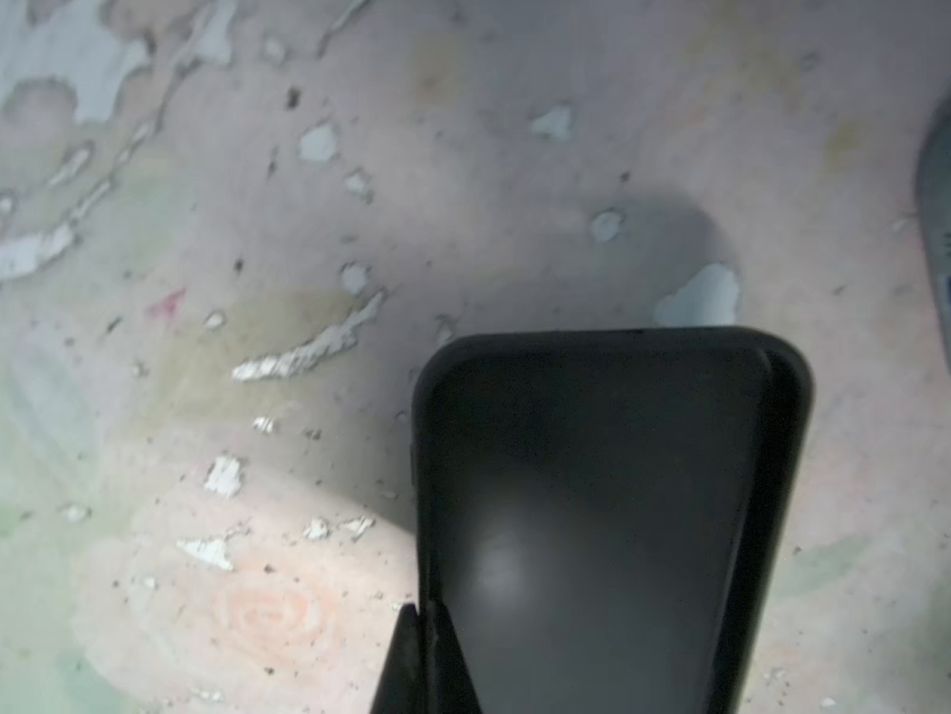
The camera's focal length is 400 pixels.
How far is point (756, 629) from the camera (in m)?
0.134
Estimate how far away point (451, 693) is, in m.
0.065
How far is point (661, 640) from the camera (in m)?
0.131
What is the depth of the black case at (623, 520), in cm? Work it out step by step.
True size: about 10.7 cm
Edges: (417, 520), (784, 520)
Size in pixels = 784 - 417 = 367 px
Distance from the camera = focal length * true size / size in pixels = 400 * 10.7 / 367 = 11.7 cm
